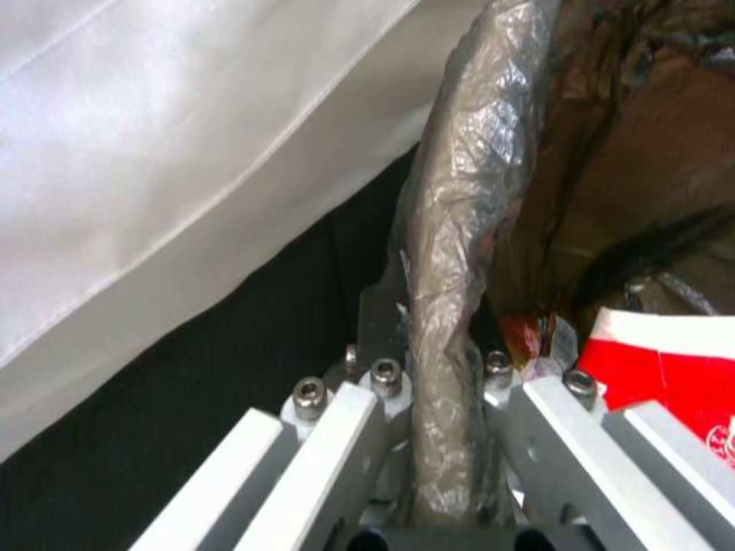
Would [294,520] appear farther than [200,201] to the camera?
No

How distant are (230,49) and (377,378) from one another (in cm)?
7.1

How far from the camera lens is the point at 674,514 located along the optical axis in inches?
2.25

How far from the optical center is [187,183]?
103 mm

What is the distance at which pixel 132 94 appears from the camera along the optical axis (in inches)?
3.32

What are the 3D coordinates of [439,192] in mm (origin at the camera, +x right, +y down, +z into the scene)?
(17, -15, 86)

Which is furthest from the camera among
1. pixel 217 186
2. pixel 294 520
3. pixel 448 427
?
pixel 217 186

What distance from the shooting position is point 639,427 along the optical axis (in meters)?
0.07

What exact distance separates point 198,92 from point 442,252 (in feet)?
0.22

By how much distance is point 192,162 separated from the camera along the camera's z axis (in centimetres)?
10.1

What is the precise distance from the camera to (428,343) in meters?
0.08

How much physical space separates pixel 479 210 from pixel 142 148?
83mm

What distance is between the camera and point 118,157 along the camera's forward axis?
0.09m

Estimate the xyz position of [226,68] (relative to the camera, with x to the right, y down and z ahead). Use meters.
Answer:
(-0.035, -0.040, 0.093)

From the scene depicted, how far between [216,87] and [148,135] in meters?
0.02

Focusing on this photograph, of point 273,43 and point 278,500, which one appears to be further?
point 273,43

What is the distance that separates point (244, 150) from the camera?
10.9 centimetres

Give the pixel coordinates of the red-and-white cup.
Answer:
(674, 376)
